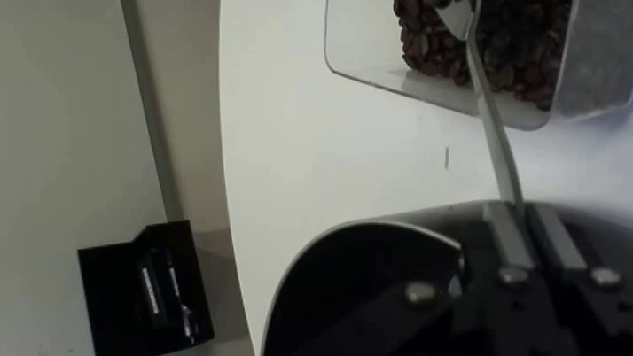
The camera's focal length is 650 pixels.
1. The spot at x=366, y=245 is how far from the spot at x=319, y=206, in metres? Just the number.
0.195
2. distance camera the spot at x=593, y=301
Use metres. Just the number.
0.116
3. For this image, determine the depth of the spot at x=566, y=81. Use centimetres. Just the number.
21.8
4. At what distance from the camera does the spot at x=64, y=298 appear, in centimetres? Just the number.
120.0
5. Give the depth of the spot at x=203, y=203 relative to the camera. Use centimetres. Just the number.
138.2
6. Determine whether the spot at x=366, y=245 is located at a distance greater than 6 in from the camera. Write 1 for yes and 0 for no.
1
